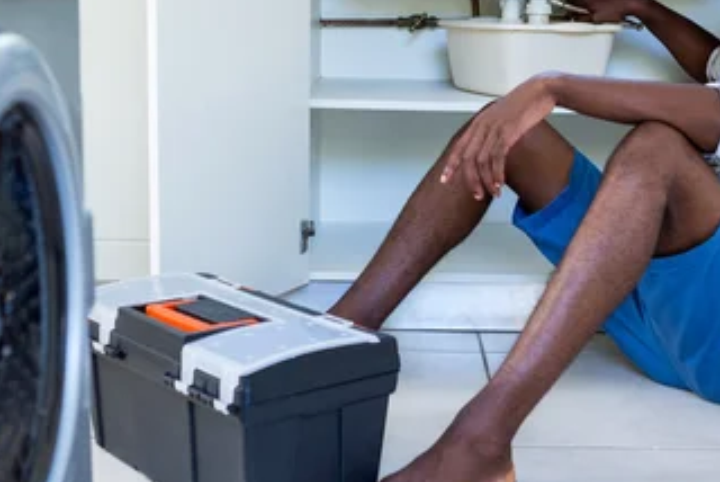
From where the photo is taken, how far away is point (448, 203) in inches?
78.6

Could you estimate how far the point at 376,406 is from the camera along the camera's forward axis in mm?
1579

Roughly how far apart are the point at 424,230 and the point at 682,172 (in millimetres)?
451

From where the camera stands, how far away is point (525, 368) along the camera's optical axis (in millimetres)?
1621

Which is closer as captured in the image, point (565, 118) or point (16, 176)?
point (16, 176)

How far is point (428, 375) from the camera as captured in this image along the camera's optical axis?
2.16 m

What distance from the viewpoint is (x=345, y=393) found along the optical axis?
1.54 meters

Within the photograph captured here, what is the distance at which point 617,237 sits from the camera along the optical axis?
165 centimetres

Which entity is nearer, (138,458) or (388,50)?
(138,458)

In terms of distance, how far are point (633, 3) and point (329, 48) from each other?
0.69 metres

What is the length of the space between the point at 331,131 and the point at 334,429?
1360 millimetres

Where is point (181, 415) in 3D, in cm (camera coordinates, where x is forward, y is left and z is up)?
(161, 22, -22)

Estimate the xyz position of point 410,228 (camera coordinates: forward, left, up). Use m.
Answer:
(2.02, -0.08, 0.02)

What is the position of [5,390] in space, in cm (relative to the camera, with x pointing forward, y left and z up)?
(86, 23, -10)

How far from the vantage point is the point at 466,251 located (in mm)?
2589

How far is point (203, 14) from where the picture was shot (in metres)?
2.05

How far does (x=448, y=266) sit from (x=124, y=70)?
70 centimetres

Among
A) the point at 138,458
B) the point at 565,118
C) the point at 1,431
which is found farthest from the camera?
the point at 565,118

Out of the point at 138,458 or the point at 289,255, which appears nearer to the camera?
the point at 138,458

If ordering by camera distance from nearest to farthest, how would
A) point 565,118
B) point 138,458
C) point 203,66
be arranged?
1. point 138,458
2. point 203,66
3. point 565,118

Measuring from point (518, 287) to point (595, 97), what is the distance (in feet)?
2.29

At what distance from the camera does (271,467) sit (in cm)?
152

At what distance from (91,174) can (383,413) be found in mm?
997
